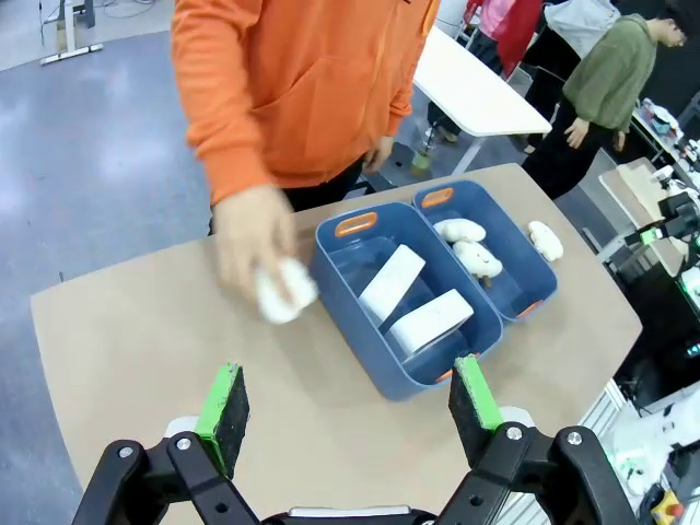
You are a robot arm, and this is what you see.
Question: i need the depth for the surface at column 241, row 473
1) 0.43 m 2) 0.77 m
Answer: 1

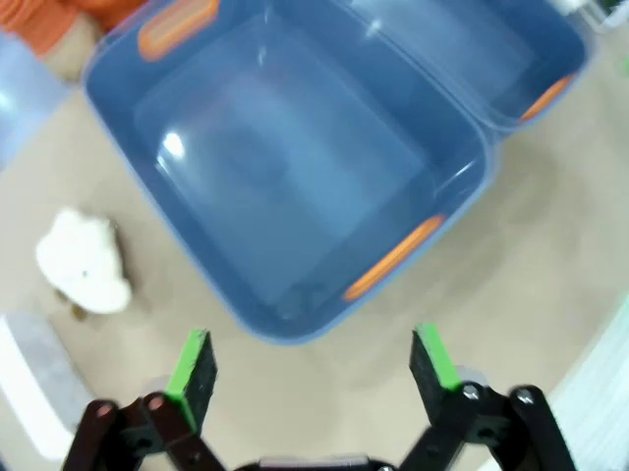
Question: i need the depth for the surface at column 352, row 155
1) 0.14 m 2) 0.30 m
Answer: 2

